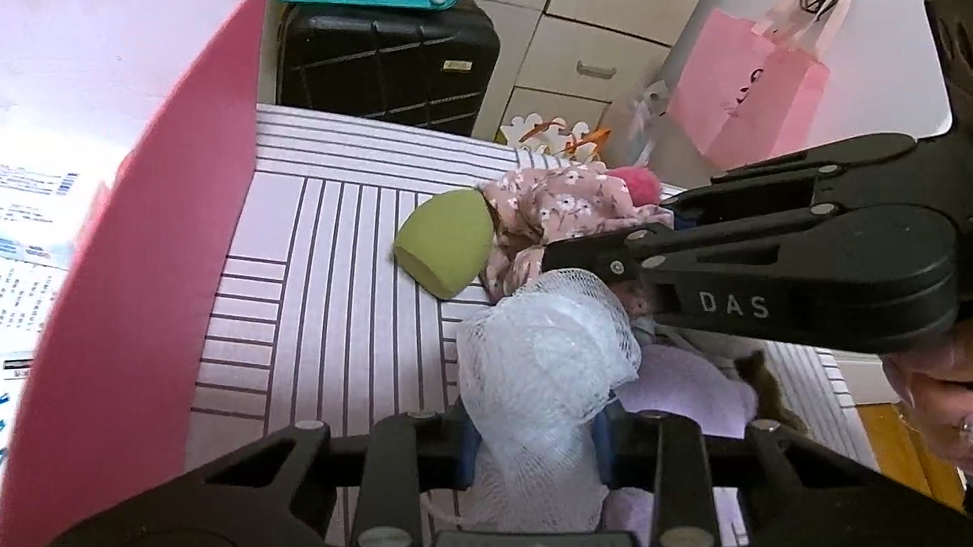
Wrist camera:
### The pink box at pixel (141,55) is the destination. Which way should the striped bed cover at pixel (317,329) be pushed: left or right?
left

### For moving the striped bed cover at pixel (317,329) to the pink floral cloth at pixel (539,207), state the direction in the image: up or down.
up

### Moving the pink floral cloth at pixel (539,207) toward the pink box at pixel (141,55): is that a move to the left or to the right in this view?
left

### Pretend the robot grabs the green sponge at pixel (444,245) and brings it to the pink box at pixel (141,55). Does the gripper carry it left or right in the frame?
left

